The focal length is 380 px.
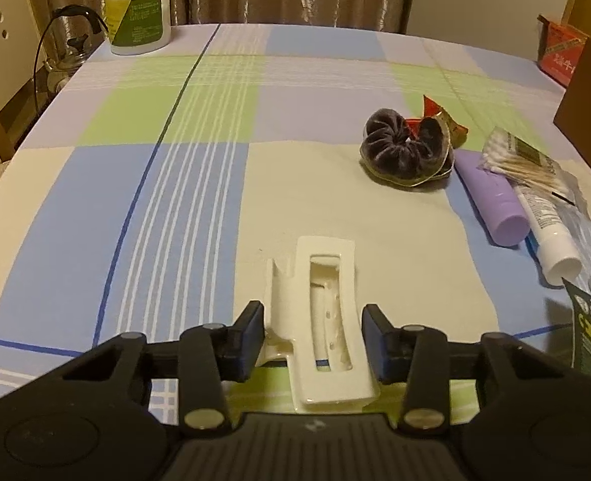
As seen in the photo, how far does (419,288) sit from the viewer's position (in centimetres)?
20.3

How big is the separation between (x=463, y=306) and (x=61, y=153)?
1.028 feet

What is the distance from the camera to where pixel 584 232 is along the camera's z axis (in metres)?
0.239

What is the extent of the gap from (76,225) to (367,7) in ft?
4.402

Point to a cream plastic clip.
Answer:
[322, 312]

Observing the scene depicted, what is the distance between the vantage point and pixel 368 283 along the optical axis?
203 mm

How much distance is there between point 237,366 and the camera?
102 millimetres

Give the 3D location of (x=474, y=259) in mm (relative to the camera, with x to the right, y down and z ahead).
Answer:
(112, 13, 218)

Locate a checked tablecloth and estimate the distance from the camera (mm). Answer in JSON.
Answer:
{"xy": [171, 181], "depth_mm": 246}

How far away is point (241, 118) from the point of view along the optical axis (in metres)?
0.299

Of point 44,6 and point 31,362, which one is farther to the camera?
point 44,6

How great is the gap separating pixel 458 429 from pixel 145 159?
0.865 feet

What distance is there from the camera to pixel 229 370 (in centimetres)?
10.2

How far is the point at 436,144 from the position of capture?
234mm

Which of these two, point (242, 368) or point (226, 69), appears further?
point (226, 69)

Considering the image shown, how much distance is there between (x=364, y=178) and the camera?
260 millimetres

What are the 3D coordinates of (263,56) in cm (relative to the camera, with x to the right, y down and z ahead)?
(-3.7, -20.5, 38.5)

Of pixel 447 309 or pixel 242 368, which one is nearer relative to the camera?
pixel 242 368

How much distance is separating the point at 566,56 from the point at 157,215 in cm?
58.1
